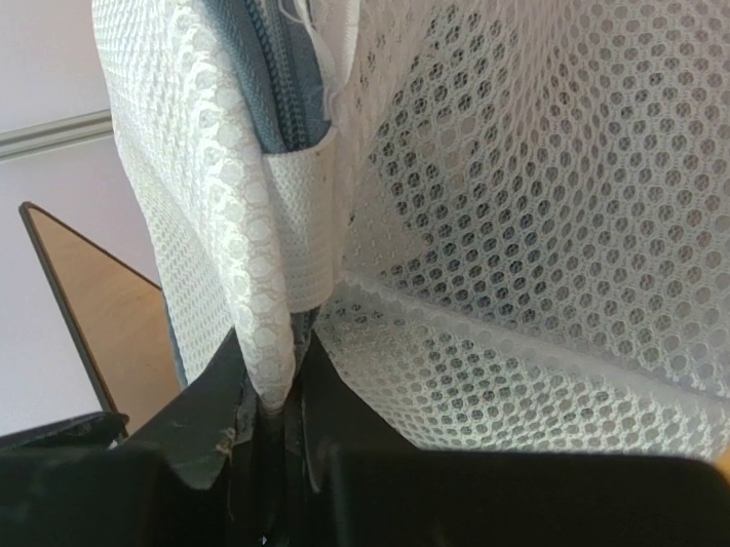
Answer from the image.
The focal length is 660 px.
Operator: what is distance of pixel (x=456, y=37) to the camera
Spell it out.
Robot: Five inches
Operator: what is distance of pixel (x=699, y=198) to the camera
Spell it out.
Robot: Six inches
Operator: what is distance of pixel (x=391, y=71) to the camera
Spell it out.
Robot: Five inches
